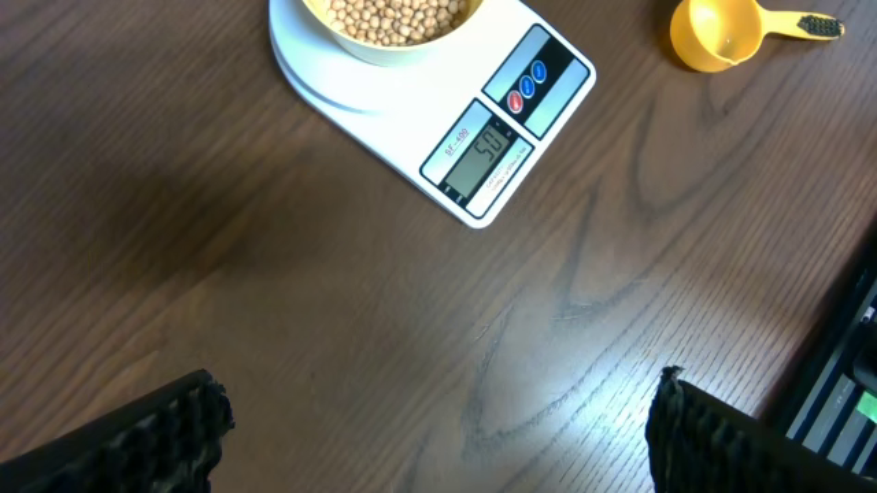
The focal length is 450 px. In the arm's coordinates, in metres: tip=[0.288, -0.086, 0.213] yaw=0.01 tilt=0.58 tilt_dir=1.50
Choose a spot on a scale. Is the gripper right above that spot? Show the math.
Scale: at (458, 115)
Spot straight below the gripper: (423, 333)
Offset right in the picture: about 0.020 m
Offset up in the picture: about 0.150 m
Picture right, in the arm's axes = (cos(yaw), sin(yaw)) = (cos(0.01), sin(0.01)) = (1.000, 0.010)
Picture up, in the arm's axes = (-sin(yaw), cos(yaw)) = (-0.010, 1.000)
Move = offset right * picture right + offset up * picture up = 0.020 * (1.000, 0.010) + 0.150 * (-0.010, 1.000) = (0.018, 0.150) m
New position = tip + move = (0.288, -0.086) + (0.018, 0.150) = (0.306, 0.064) m
Length of the move = sqrt(0.018^2 + 0.150^2) = 0.151 m
Lined up (within 0.02 m)? 0.151 >= 0.02, so no
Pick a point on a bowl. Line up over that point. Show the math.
Bowl: at (381, 55)
Spot straight below the gripper: (423, 333)
Offset right in the picture: about -0.028 m
Offset up in the picture: about 0.165 m
Picture right, in the arm's axes = (cos(yaw), sin(yaw)) = (cos(0.01), sin(0.01)) = (1.000, 0.010)
Picture up, in the arm's axes = (-sin(yaw), cos(yaw)) = (-0.010, 1.000)
Move = offset right * picture right + offset up * picture up = -0.028 * (1.000, 0.010) + 0.165 * (-0.010, 1.000) = (-0.030, 0.165) m
New position = tip + move = (0.288, -0.086) + (-0.030, 0.165) = (0.258, 0.079) m
Length of the move = sqrt((-0.030)^2 + 0.165^2) = 0.168 m
Lined up before moving (within 0.02 m)? 0.168 >= 0.02, so no
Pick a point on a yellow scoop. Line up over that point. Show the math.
Yellow scoop: at (720, 28)
Spot straight below the gripper: (423, 333)
Offset right in the picture: about 0.222 m
Offset up in the picture: about 0.233 m
Picture right, in the arm's axes = (cos(yaw), sin(yaw)) = (cos(0.01), sin(0.01)) = (1.000, 0.010)
Picture up, in the arm's axes = (-sin(yaw), cos(yaw)) = (-0.010, 1.000)
Move = offset right * picture right + offset up * picture up = 0.222 * (1.000, 0.010) + 0.233 * (-0.010, 1.000) = (0.220, 0.235) m
New position = tip + move = (0.288, -0.086) + (0.220, 0.235) = (0.508, 0.149) m
Length of the move = sqrt(0.220^2 + 0.235^2) = 0.322 m
Lined up before moving (within 0.02 m)? 0.322 >= 0.02, so no
